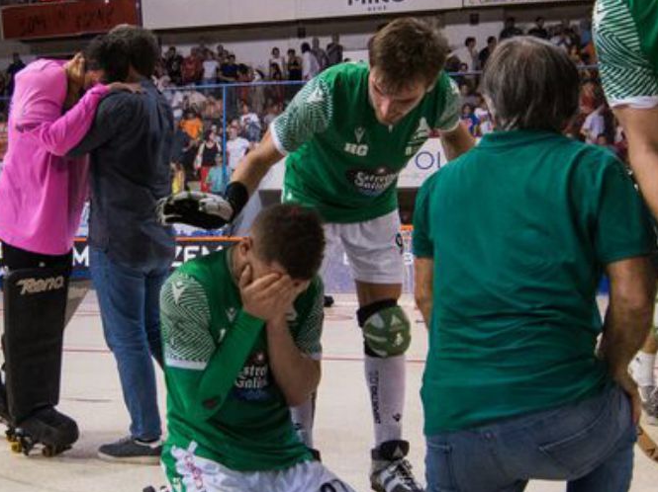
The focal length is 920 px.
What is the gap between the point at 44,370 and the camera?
11.4ft

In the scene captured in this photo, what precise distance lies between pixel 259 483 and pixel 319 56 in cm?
1716

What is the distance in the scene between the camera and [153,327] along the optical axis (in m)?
3.66

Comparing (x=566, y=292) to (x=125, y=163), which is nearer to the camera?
(x=566, y=292)

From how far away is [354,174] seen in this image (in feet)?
10.0

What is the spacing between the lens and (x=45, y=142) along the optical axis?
351 centimetres

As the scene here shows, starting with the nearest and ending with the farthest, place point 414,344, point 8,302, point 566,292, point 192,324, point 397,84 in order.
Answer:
point 566,292
point 192,324
point 397,84
point 8,302
point 414,344

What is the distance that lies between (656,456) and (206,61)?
56.1ft

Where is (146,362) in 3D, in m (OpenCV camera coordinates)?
(-0.72, 0.46, 3.54)

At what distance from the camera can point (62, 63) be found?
374 cm

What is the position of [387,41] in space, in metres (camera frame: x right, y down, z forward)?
(0.16, -0.59, 2.66)

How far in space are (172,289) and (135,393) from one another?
4.88 feet

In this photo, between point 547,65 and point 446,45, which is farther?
point 446,45

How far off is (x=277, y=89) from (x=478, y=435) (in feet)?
37.8

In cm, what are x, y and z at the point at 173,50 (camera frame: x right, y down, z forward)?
(-347, -435, 2007)

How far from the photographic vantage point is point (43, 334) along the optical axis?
3510 millimetres

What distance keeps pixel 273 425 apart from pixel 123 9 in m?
18.9

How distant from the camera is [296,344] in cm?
222

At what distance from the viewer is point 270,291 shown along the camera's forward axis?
201 centimetres

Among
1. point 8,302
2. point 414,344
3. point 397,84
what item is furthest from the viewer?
point 414,344

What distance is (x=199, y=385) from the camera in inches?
82.1

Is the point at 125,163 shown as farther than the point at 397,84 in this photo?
Yes

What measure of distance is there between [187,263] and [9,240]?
1.62 metres
